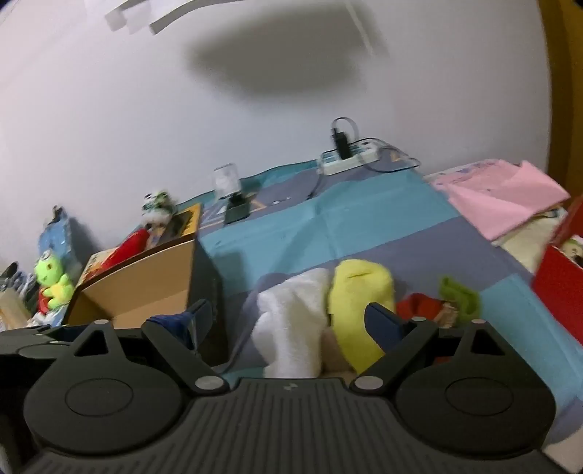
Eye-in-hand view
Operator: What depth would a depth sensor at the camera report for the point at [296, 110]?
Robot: 677 mm.
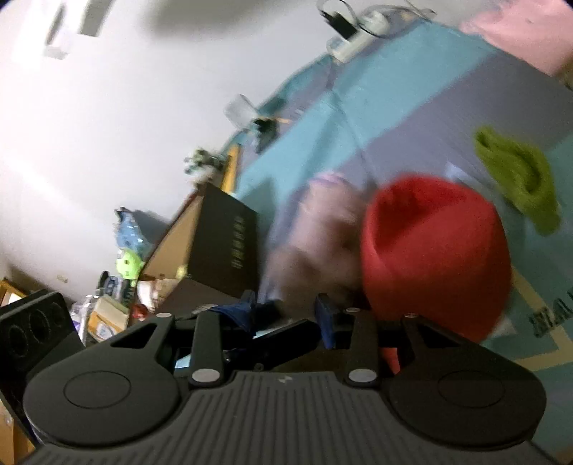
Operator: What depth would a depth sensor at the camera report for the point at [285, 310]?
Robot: 142 mm.
